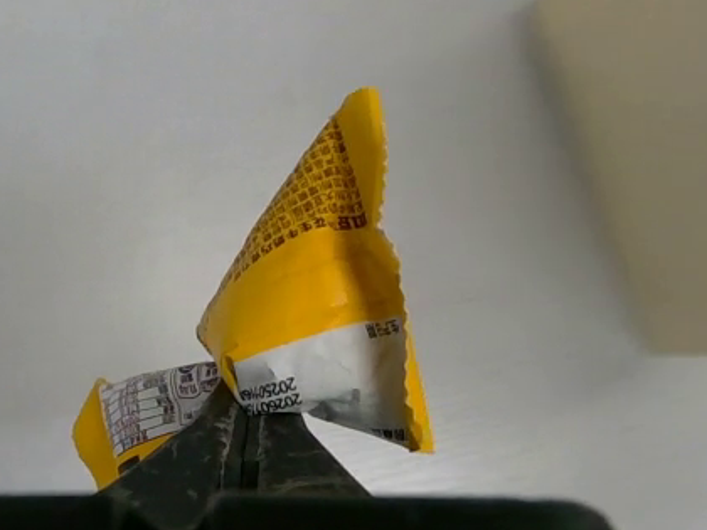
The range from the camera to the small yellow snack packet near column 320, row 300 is 0.112 m.
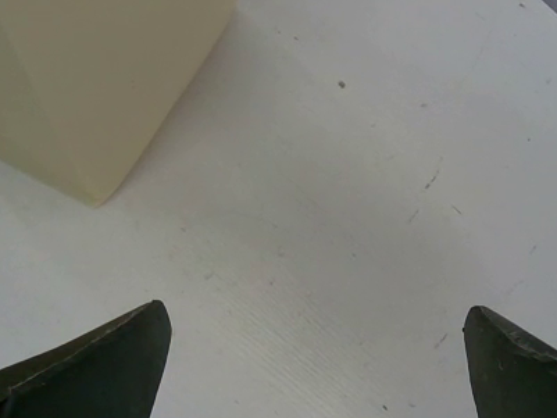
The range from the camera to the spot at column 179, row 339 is 0.396 m.
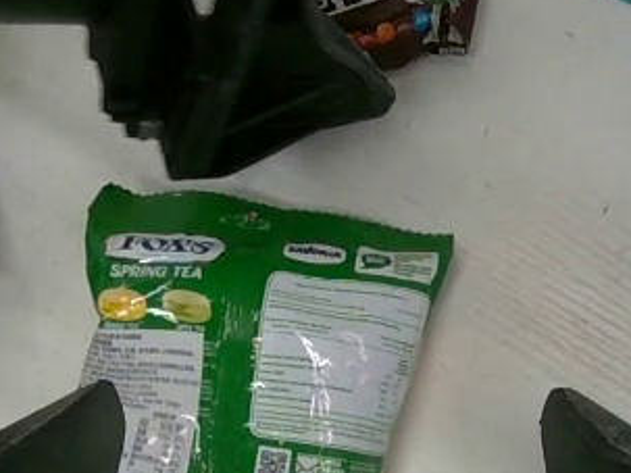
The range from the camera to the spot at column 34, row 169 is 0.371 m.
